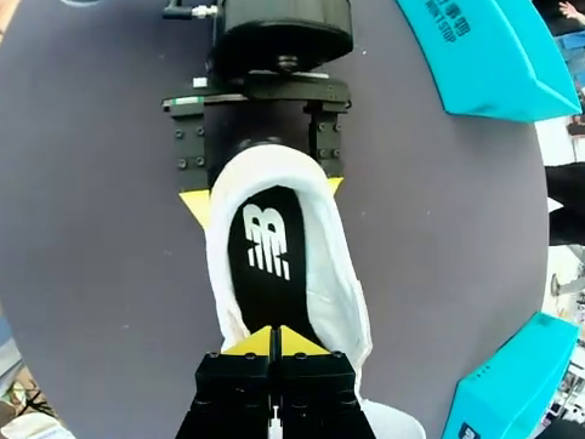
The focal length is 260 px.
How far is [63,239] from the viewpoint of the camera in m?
0.183

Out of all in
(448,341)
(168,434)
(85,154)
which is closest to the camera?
(85,154)

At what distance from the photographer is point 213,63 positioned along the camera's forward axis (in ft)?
0.412

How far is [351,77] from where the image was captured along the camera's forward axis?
23.5cm

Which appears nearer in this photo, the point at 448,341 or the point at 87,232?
the point at 87,232

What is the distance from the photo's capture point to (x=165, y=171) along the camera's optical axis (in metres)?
0.205

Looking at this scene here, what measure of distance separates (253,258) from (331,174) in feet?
0.282

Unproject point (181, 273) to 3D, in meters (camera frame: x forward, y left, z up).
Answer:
(0.211, 0.099, -0.048)

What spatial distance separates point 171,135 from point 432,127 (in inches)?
11.06

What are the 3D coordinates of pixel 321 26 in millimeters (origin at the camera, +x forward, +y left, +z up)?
(87, -14, 84)

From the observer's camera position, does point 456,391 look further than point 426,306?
Yes

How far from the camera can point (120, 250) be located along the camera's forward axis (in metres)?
0.198

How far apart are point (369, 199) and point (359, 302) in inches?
4.83

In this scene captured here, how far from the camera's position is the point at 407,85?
0.816 feet

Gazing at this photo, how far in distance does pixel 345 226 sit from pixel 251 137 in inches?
4.66

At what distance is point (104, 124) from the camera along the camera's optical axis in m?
0.189

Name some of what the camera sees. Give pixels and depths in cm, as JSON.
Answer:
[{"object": "black insole", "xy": [266, 251], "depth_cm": 18.4}]

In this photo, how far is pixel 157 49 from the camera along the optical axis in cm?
19.4
